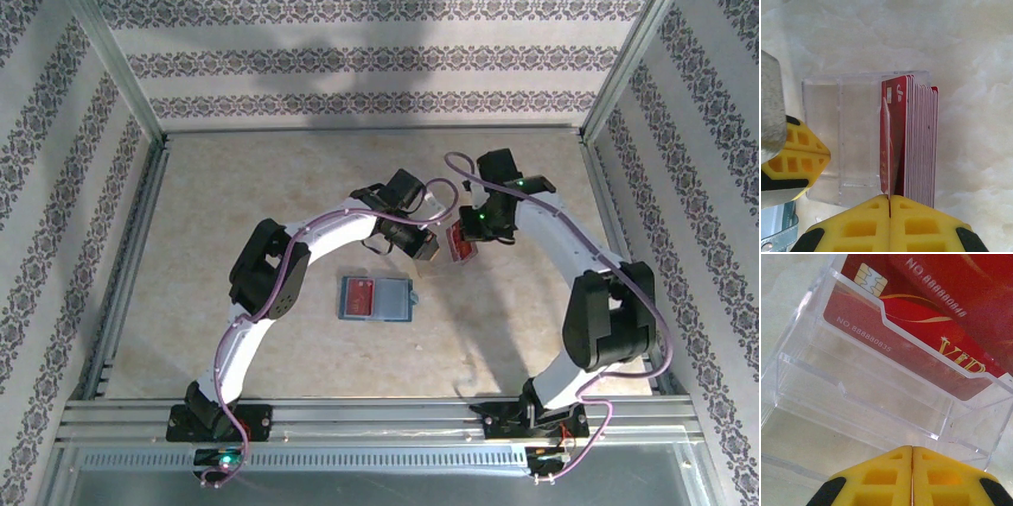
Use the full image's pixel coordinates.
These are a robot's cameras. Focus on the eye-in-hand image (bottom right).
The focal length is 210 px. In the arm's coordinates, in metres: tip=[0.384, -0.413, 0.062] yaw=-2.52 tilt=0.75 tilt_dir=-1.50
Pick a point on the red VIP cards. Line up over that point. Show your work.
Red VIP cards: at (956, 301)
Where the gripper would land: (884, 445)
Error right in the picture ≈ 0.002 m
Error up in the picture ≈ 0.059 m
Picture right, in the arm's axes = (cos(yaw), sin(yaw)) = (cos(-2.52), sin(-2.52)) = (-0.813, -0.582)
Picture up, in the arm's axes = (-sin(yaw), cos(yaw)) = (0.582, -0.813)
Move = error right × picture right + error up × picture up = 0.002 × (-0.813, -0.582) + 0.059 × (0.582, -0.813) = (0.033, -0.049) m
New position = tip + move = (0.384, -0.413) + (0.033, -0.049) = (0.417, -0.462) m
Distance to move = √(0.033² + (-0.049)²) = 0.059 m
Already lined up (within 0.02 m)? 0.059 ≥ 0.02, so no
